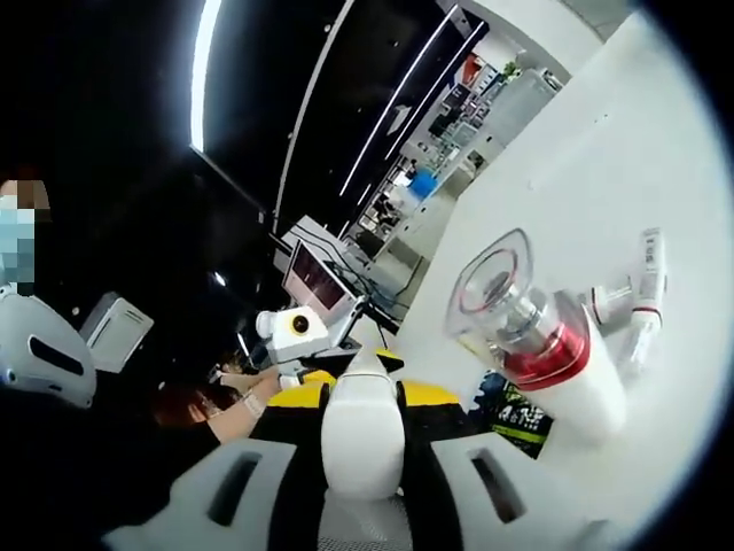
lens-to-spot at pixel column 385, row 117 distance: 4.3 meters.
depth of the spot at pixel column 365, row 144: 4.5 meters.
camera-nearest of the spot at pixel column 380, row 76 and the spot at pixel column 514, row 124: The spot at pixel column 514, row 124.
